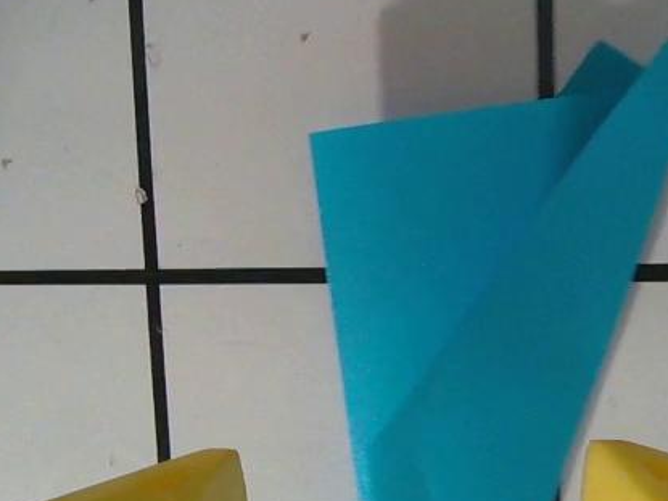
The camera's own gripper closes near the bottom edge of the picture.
The along-axis distance from the fingertips to the cyan-blue paper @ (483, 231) works out to 5.9 centimeters.
Lining my fingers up with the cyan-blue paper takes a sideways move of 1.7 centimeters right.
